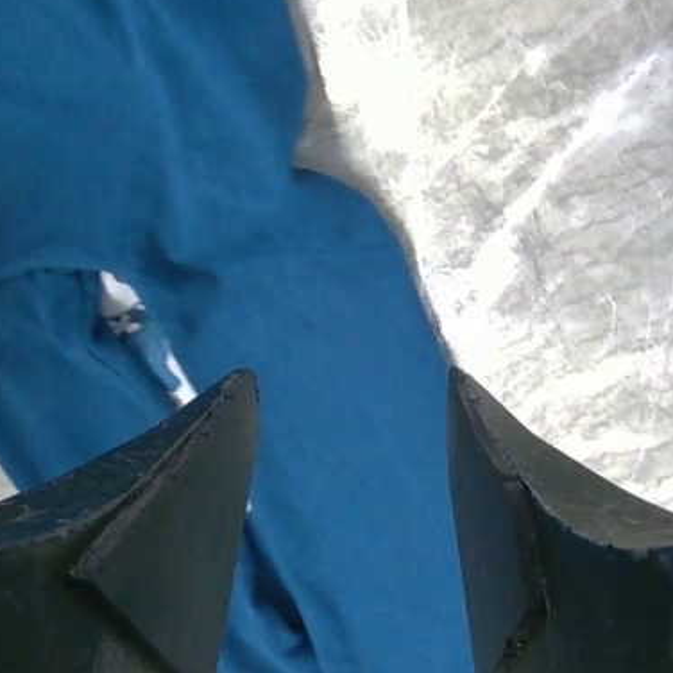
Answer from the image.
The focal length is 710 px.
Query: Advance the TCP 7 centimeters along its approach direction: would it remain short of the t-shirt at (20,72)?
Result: Yes.
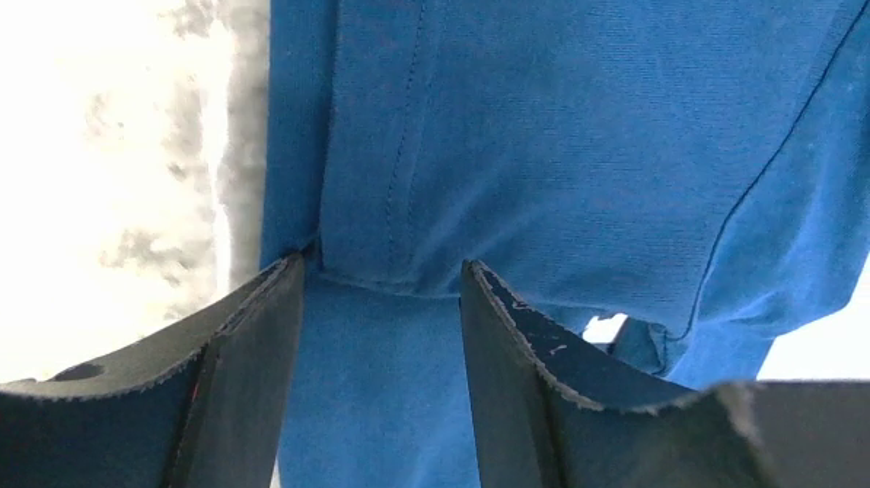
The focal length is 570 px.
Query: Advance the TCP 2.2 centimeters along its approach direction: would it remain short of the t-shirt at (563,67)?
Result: Yes.
